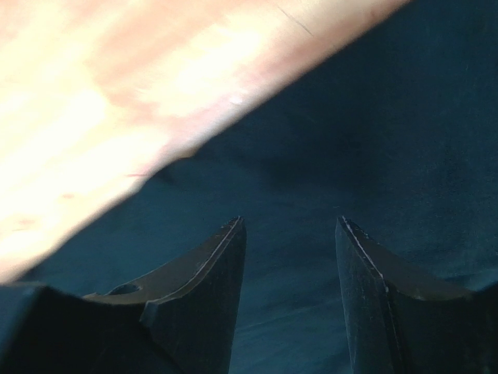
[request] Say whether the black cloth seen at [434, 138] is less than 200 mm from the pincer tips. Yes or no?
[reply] yes
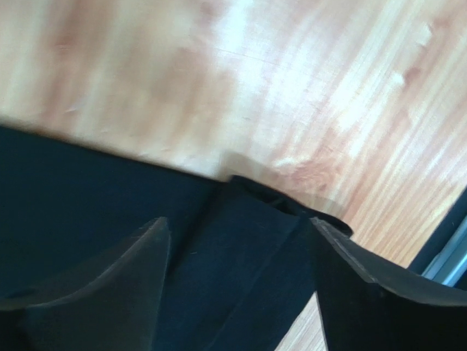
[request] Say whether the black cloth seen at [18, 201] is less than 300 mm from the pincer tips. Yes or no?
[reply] yes
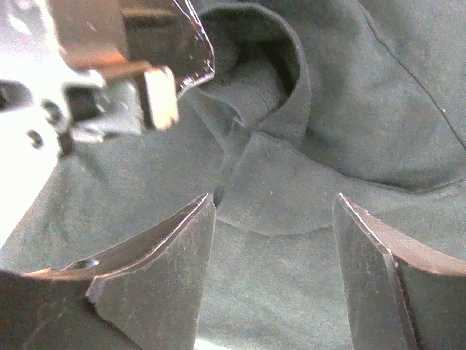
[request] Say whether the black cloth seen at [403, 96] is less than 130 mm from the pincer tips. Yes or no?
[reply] yes
